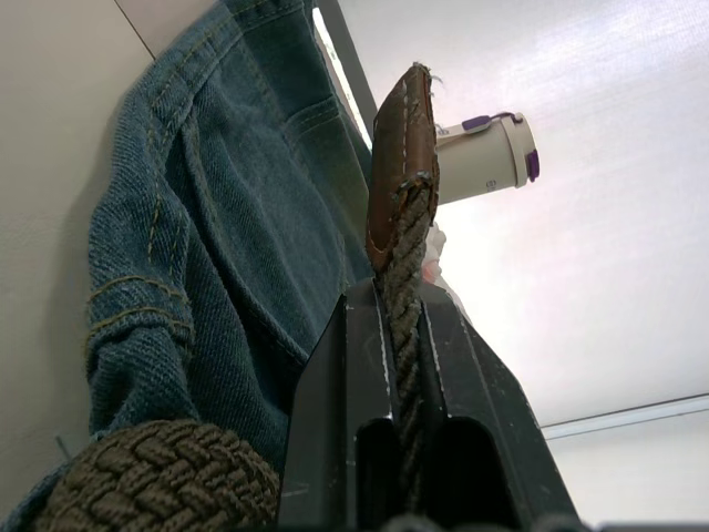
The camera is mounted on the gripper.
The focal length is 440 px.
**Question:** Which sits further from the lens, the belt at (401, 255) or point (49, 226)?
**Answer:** point (49, 226)

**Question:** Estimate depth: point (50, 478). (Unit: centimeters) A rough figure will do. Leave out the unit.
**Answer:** 7

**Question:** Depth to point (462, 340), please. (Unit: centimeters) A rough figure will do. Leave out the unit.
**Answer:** 7

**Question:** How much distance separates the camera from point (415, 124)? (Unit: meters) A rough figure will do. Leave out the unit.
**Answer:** 0.08

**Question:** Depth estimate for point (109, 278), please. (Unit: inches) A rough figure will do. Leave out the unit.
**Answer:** 3

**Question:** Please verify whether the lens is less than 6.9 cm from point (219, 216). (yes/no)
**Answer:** No.

